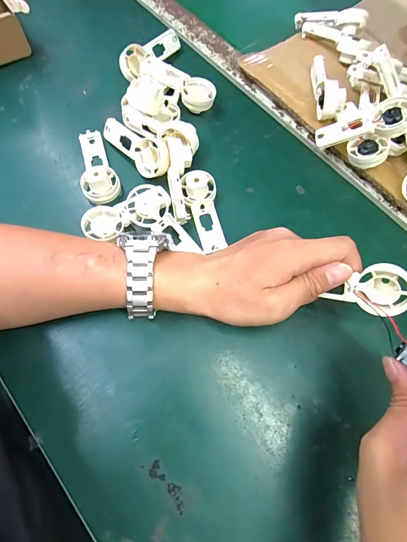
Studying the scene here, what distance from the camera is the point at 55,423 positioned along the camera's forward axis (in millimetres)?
282

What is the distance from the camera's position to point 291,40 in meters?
0.444

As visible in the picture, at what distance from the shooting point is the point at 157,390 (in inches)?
11.53

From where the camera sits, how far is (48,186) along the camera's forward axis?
0.474 metres

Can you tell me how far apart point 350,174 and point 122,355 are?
31.3 cm

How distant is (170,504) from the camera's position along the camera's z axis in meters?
0.261

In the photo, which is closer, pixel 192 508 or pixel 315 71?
pixel 192 508

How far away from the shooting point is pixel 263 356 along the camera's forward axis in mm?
302

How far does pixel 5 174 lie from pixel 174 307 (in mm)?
347

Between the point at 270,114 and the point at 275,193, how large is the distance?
11.5cm

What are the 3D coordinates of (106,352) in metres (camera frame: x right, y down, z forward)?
(-0.089, 0.075, 0.300)

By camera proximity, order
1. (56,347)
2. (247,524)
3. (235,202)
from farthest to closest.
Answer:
(235,202)
(56,347)
(247,524)

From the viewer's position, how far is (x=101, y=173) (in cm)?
34.1

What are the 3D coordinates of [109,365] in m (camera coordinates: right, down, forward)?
(-0.086, 0.086, 0.298)

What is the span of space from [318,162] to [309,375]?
239 mm

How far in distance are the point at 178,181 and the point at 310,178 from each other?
0.500ft

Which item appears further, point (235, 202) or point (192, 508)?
point (235, 202)

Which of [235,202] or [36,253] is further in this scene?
[235,202]

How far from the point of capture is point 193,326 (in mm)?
308

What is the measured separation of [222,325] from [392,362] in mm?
141

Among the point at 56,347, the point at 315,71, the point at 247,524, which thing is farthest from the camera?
the point at 315,71

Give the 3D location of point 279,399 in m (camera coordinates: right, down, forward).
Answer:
(0.067, 0.113, 0.289)

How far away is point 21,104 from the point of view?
0.403 metres
